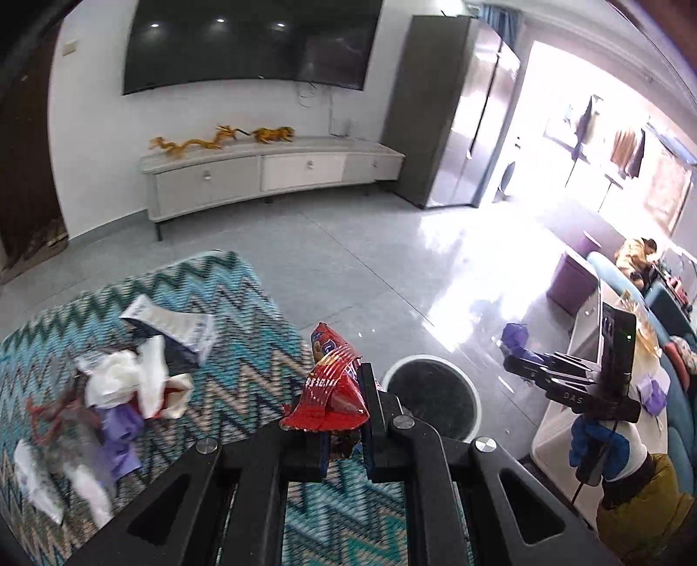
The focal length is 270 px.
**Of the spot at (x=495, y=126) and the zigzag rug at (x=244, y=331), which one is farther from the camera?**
The spot at (x=495, y=126).

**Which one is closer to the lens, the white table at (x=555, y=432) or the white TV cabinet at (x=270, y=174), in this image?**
The white table.

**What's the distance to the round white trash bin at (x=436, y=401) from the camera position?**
Approximately 25.2 inches.

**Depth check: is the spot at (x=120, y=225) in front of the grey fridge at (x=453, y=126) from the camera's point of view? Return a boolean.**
True

